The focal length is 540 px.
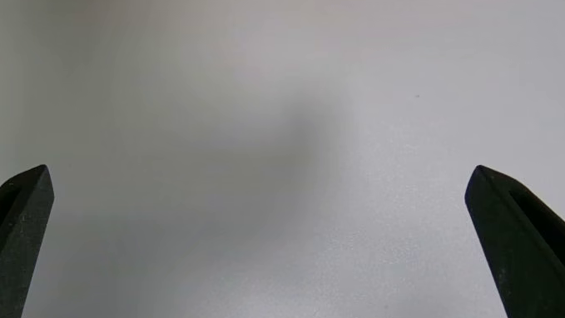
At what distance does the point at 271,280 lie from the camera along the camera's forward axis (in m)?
0.214

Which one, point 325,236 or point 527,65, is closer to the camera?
point 325,236

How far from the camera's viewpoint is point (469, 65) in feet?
0.775

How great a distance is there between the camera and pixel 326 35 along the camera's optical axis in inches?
9.02

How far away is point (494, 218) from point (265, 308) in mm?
124

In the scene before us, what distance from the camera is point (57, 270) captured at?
0.202m

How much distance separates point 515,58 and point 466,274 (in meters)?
0.091

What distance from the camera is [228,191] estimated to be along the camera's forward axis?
8.50 inches

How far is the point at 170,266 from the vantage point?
0.686ft

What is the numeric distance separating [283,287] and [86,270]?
3.10 inches

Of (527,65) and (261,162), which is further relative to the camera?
(527,65)

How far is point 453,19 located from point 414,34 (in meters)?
0.017

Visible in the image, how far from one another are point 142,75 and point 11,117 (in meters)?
0.056

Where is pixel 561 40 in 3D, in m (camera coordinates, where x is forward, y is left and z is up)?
(0.243, -0.113, 0.048)

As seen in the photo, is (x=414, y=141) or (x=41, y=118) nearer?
(x=41, y=118)

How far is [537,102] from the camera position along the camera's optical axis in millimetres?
238

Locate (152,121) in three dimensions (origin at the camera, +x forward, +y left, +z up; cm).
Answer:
(21.5, 5.3, 1.5)

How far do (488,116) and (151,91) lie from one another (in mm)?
137

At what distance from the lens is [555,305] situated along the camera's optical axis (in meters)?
0.087

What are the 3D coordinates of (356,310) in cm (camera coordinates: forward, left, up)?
(21.8, -2.9, -6.1)

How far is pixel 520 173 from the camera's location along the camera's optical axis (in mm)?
234
